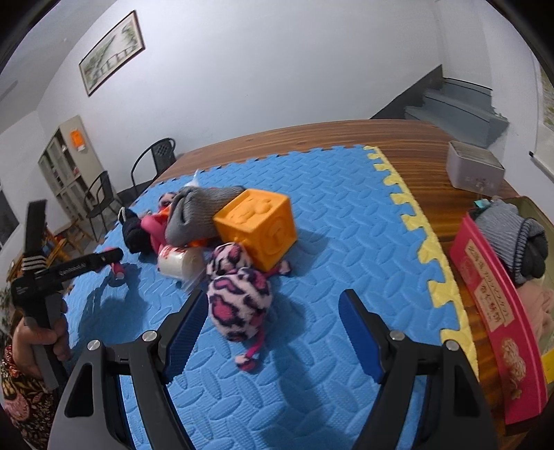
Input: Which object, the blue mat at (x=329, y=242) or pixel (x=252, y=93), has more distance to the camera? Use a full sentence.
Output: Between the blue mat at (x=329, y=242) and pixel (x=252, y=93), the object deeper in the scene is pixel (x=252, y=93).
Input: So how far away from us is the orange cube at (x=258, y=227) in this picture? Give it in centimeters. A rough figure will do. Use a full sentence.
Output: Looking through the camera, the orange cube at (x=258, y=227) is about 17cm away.
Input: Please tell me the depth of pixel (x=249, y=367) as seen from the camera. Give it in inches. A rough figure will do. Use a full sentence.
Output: From the viewpoint of this photo, pixel (x=249, y=367) is 5in away.
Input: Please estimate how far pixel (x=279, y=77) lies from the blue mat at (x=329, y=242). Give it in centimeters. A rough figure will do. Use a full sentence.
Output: A straight line from pixel (x=279, y=77) to the blue mat at (x=329, y=242) would be 181cm long.
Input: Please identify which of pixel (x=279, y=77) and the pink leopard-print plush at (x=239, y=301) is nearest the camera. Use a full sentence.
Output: Between the pink leopard-print plush at (x=239, y=301) and pixel (x=279, y=77), the nearer to the camera turns out to be the pink leopard-print plush at (x=239, y=301).
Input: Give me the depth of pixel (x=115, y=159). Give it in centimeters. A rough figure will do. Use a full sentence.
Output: In this image, the depth of pixel (x=115, y=159) is roughly 217cm.
